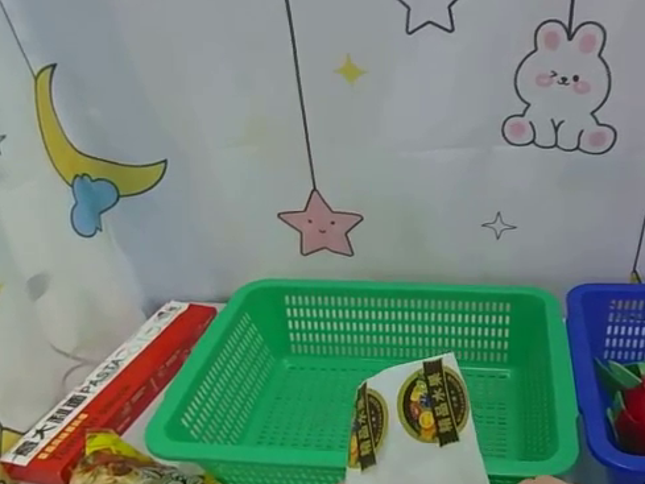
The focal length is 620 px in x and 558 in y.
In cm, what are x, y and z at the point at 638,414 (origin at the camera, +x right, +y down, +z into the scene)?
(27.0, 16.4, 48.6)

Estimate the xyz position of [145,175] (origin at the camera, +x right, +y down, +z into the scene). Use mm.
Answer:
(-203, -85, 788)

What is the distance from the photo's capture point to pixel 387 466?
1.067ft

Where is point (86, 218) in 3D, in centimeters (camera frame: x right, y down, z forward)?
(-25.5, -2.6, 74.6)

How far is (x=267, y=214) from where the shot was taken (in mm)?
774

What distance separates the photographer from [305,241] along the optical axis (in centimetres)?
77.4

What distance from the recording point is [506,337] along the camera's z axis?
0.649 meters

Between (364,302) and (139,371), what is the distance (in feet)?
0.829

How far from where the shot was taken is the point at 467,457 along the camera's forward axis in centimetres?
34.5

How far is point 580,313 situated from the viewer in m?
0.583

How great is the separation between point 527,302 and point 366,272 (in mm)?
232

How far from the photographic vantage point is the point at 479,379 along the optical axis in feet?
2.142

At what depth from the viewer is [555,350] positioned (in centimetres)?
53.8

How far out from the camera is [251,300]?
680 mm

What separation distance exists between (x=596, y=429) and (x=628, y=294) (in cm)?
23.9
